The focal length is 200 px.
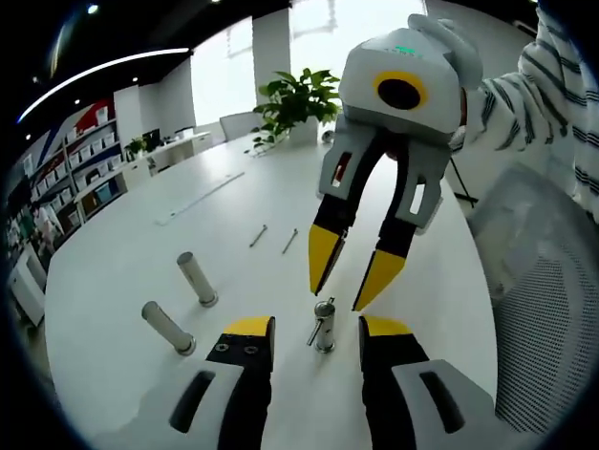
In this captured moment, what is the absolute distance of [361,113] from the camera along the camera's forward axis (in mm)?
109

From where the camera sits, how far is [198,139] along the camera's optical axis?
2.728m

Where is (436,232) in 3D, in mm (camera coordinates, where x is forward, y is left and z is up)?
(271, -217, -11)

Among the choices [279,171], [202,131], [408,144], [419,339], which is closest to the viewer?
[408,144]

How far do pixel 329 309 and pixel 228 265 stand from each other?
17.5cm

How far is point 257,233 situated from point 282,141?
0.762 metres

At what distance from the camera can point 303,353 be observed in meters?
0.152

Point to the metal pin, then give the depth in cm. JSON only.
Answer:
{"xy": [323, 328], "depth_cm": 12.7}

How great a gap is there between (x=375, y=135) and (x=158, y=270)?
325 mm

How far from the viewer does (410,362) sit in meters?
0.058

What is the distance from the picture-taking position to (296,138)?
85.5cm

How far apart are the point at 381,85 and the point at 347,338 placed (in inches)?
7.56

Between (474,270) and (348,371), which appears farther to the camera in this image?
(474,270)

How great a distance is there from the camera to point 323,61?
76.49 inches

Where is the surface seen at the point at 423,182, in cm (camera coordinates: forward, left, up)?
(11.3, -8.1, 2.9)

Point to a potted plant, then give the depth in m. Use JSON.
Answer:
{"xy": [301, 96], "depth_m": 0.746}

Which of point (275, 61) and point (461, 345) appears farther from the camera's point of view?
point (275, 61)

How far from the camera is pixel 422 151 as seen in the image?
4.31 inches

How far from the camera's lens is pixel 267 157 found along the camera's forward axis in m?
0.714
